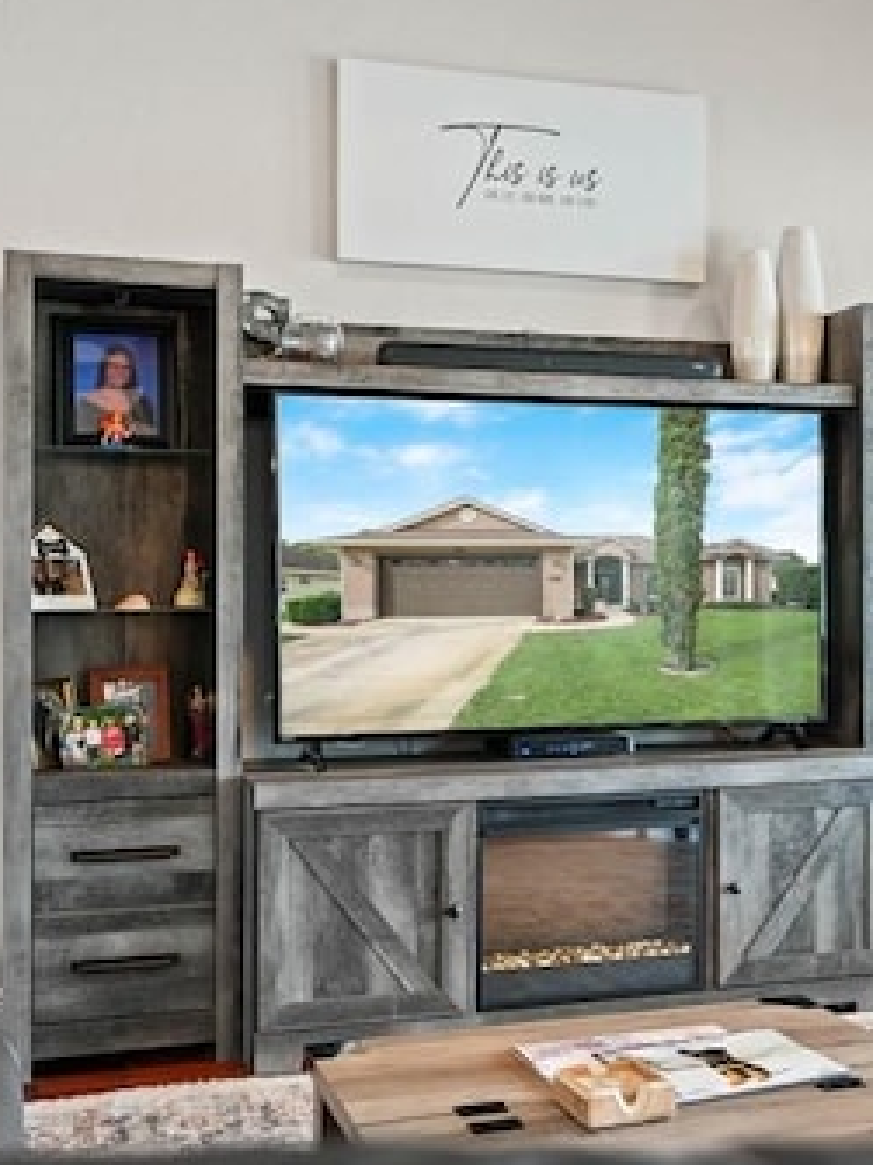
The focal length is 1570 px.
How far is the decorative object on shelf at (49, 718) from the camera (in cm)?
367.0
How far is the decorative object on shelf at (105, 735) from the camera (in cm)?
367.8
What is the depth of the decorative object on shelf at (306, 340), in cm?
380.9
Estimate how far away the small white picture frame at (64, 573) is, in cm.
368.6
